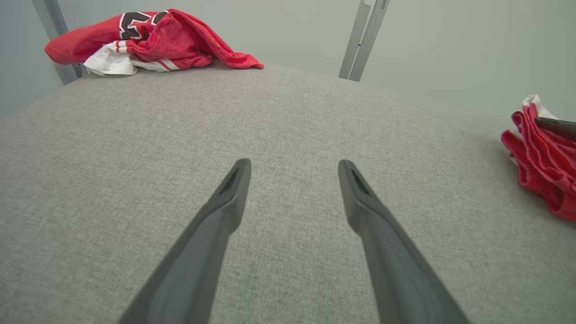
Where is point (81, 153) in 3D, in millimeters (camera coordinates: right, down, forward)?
(-195, -1, 200)

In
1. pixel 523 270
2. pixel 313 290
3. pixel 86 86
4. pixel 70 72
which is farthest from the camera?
pixel 70 72

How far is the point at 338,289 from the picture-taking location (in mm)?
150

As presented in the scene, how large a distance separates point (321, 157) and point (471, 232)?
0.493 ft

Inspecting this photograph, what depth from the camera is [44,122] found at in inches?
8.96

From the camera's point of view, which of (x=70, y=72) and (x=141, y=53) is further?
(x=70, y=72)

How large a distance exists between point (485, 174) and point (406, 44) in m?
0.558

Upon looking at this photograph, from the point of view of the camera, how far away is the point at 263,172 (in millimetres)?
209

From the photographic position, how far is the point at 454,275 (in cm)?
16.3

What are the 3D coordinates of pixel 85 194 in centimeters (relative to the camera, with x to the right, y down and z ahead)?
(-16.5, 3.3, 17.3)

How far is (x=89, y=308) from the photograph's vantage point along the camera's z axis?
127 mm

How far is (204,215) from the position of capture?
2.86 inches

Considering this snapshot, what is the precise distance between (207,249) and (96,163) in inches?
7.84

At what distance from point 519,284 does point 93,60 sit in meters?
0.537

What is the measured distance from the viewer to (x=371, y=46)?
672 mm

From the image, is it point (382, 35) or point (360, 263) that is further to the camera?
point (382, 35)

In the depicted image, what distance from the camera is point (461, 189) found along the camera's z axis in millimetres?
224

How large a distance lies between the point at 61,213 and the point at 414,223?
0.940 ft

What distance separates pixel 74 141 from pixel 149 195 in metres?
0.113

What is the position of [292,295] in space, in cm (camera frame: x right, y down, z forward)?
(0.3, 9.5, 14.5)

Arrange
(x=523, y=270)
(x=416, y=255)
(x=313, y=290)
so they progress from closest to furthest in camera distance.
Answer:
(x=416, y=255)
(x=313, y=290)
(x=523, y=270)

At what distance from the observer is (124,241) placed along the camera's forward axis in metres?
0.154
